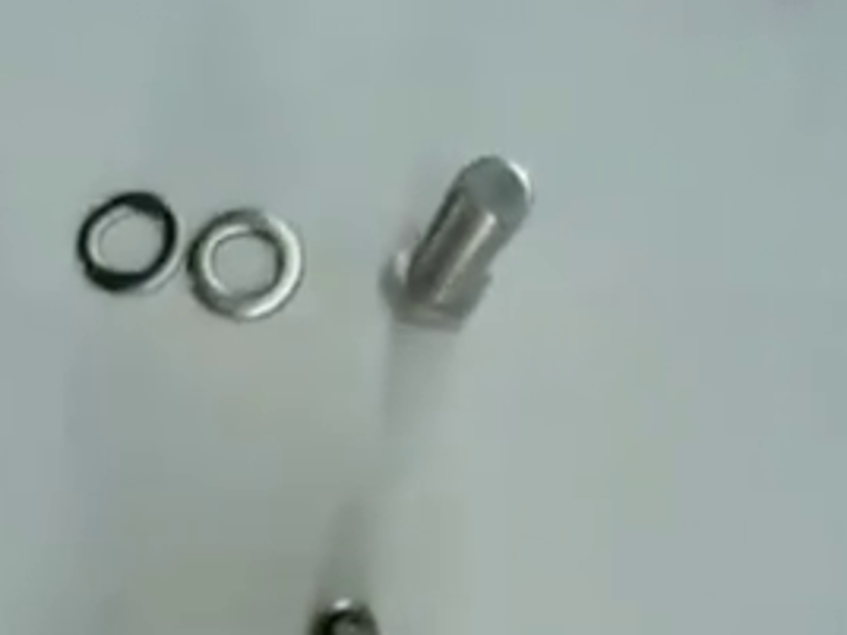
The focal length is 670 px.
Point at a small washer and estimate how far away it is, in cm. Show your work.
Position in the image: (225, 298)
Endpoints: (191, 265), (301, 265)
Apparent span = 301 − 191 = 110 px
Actual span ≈ 3.4 cm
Depth = focal length × actual span ÷ apparent span = 670 × 3.4 ÷ 110 = 20.7 cm
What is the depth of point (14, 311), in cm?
19.4
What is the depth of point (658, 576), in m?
0.199
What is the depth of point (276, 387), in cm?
19.8
